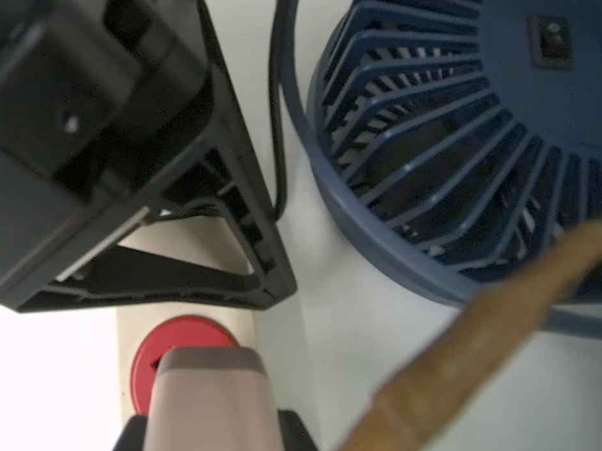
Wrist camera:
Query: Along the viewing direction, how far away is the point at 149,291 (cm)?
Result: Close to 12.2 cm.
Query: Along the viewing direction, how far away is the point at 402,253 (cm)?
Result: Close to 11.0 cm.
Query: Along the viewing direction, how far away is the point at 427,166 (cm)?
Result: Close to 12.7 cm.
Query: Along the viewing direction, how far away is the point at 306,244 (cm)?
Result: Close to 18.3 cm.
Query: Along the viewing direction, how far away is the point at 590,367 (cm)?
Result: Close to 19.7 cm.
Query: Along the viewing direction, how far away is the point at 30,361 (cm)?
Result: Close to 15.4 cm.
